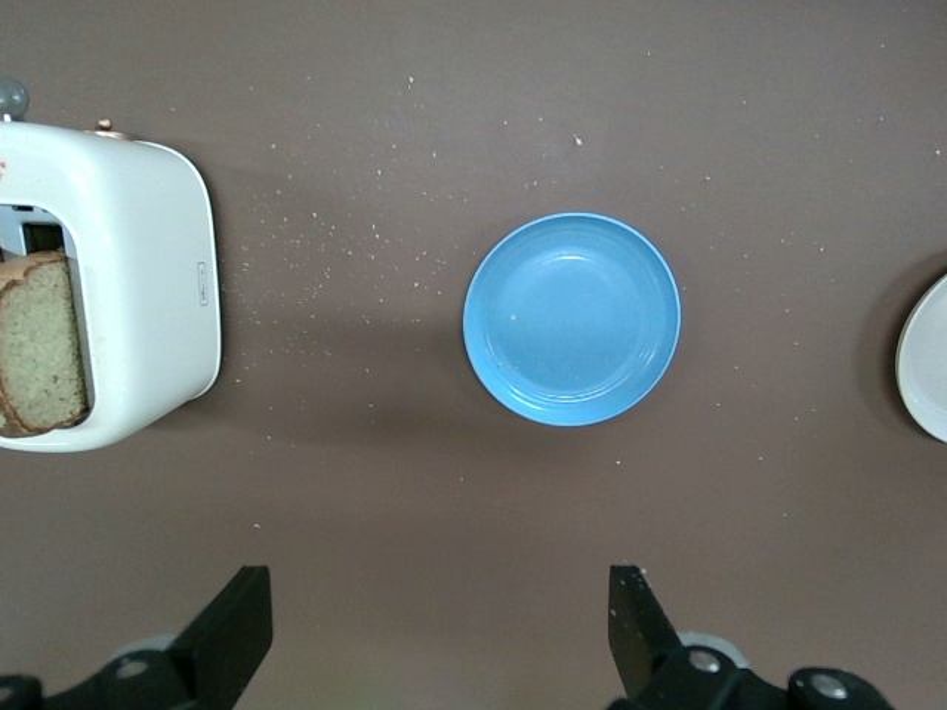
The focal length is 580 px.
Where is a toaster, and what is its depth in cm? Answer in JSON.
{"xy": [139, 281], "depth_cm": 39.9}
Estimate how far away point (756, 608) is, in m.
0.63
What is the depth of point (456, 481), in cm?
58.6
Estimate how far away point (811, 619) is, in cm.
62.9
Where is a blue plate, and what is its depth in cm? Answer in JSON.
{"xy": [574, 318], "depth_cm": 53.9}
